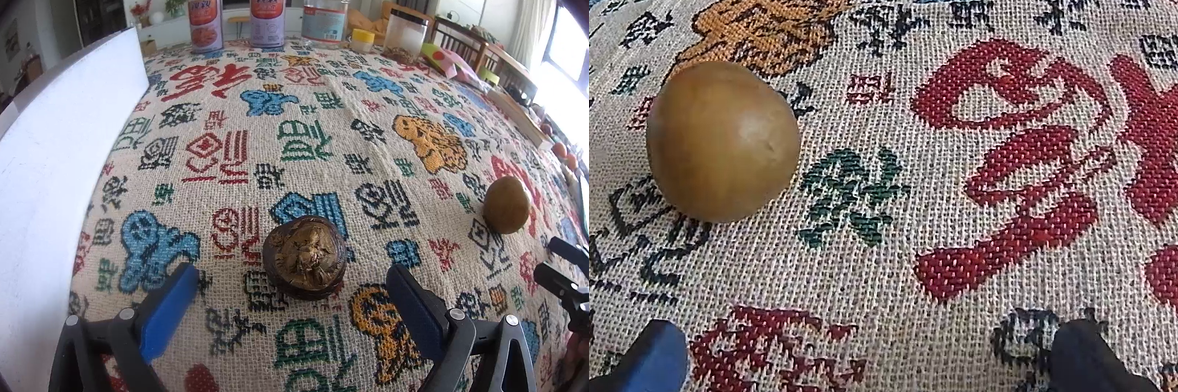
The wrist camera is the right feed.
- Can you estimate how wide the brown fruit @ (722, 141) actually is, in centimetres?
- I'd estimate 5 cm.
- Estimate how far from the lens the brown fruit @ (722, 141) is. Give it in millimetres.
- About 131 mm.
